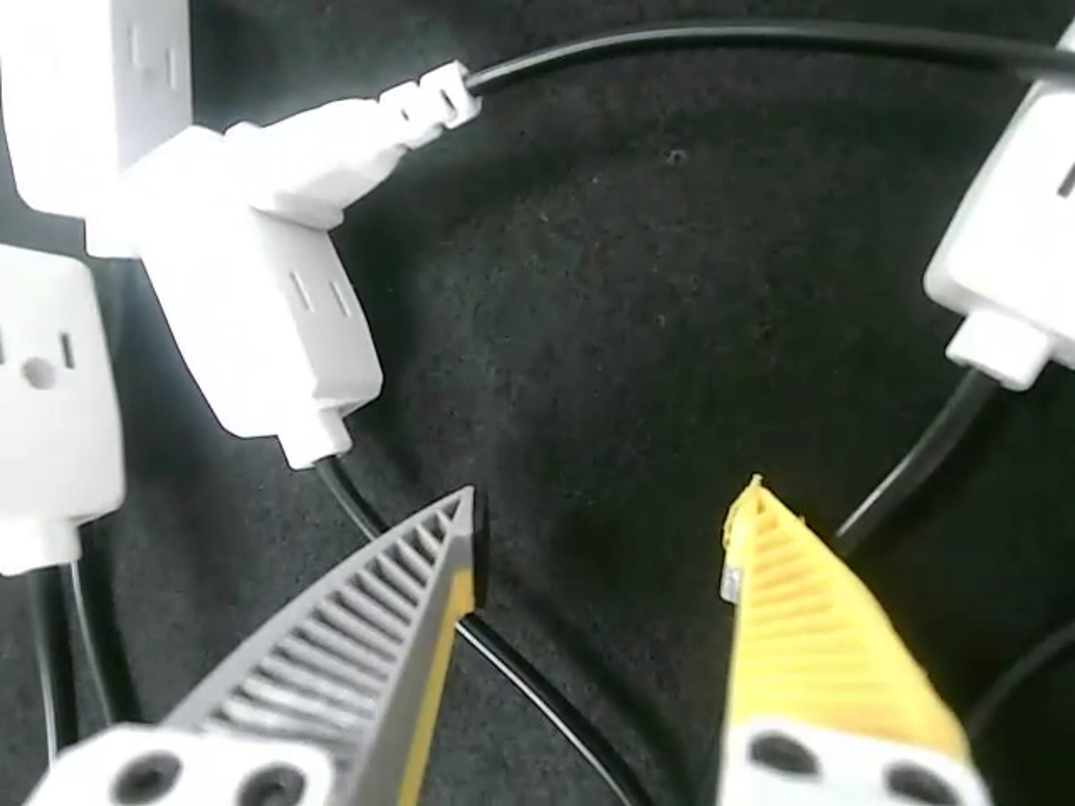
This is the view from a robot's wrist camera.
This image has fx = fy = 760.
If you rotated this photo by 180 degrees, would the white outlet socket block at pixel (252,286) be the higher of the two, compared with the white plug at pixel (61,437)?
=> no
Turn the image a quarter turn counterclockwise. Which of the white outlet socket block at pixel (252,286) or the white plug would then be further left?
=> the white outlet socket block
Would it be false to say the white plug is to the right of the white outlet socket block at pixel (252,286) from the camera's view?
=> yes
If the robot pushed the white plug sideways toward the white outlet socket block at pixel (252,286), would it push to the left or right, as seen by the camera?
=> right
